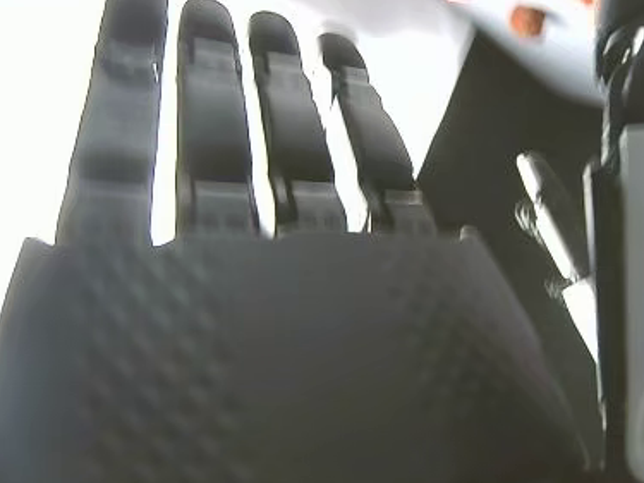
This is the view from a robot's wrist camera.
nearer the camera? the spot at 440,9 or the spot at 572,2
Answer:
spot at 572,2
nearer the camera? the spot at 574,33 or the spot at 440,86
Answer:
spot at 574,33
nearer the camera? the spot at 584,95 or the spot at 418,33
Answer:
spot at 418,33
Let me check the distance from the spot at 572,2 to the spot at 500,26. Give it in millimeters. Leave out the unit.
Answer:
188
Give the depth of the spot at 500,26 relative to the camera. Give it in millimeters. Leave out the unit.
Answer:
670
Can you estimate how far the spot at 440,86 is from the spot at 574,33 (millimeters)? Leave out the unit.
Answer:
226
